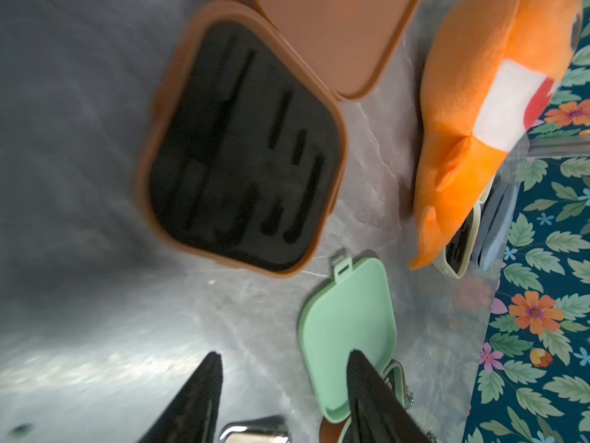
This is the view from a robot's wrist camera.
closest to lens, the spot at pixel (243, 117) or the spot at pixel (335, 303) = spot at pixel (243, 117)
closest to lens, the spot at pixel (3, 250) or the spot at pixel (294, 137) = spot at pixel (3, 250)
closest to lens, the spot at pixel (125, 235) or the spot at pixel (152, 427) = spot at pixel (152, 427)
the spot at pixel (467, 249) observed depth (mm) = 364
the spot at pixel (152, 427) distance from the spot at pixel (3, 250) (mm) = 81
